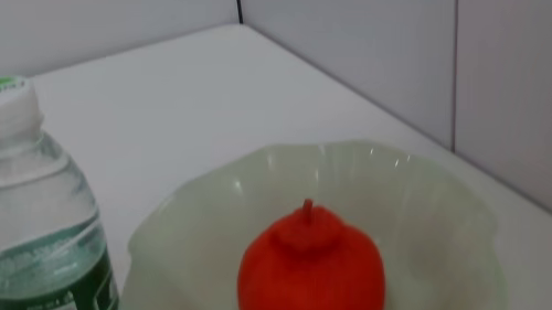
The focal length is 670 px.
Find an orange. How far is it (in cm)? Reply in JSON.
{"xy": [311, 270], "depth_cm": 36.8}
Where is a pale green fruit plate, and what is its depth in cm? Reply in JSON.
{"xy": [442, 206], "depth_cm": 43.1}
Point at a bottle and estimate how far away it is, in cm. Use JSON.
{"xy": [44, 235], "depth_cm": 31.7}
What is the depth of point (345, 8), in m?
0.64
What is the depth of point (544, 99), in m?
0.46
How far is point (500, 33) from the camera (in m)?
0.48
